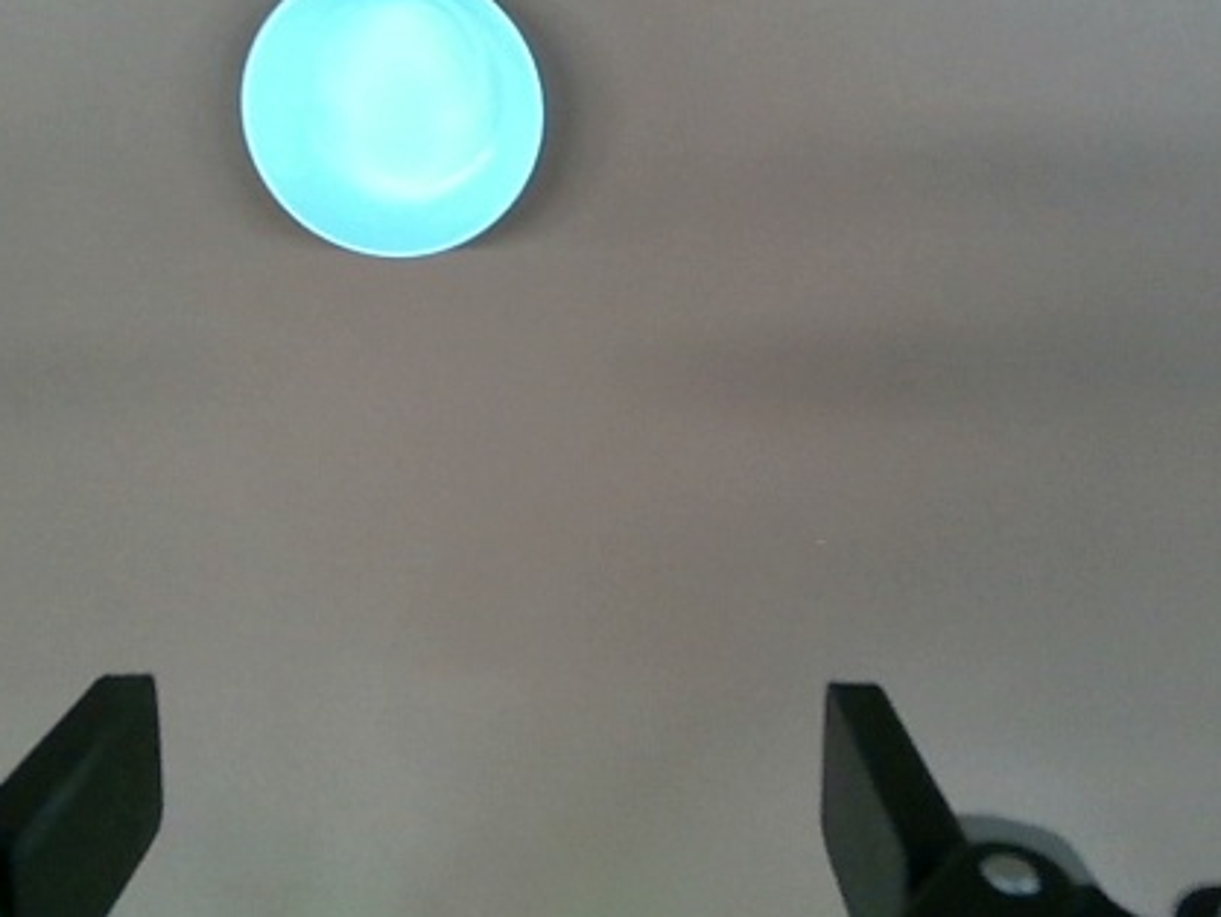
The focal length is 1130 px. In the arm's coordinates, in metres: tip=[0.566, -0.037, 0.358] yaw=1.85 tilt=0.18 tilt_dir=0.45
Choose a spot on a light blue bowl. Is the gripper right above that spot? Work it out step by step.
Light blue bowl: at (389, 103)
Where the gripper would land: (518, 195)
Gap right in the picture ≈ -0.054 m
Gap up in the picture ≈ 0.043 m
Picture right, in the arm's axes = (cos(yaw), sin(yaw)) = (cos(1.85), sin(1.85)) = (-0.276, 0.961)
Picture up, in the arm's axes = (-sin(yaw), cos(yaw)) = (-0.961, -0.276)
Move = gap right · picture right + gap up · picture up = -0.054 · (-0.276, 0.961) + 0.043 · (-0.961, -0.276) = (-0.026, -0.064) m
Target = tip + move = (0.566, -0.037) + (-0.026, -0.064) = (0.540, -0.101) m
Length of the move = √((-0.026)² + (-0.064)²) = 0.069 m
Lined up (within 0.02 m)? 0.069 ≥ 0.02, so no
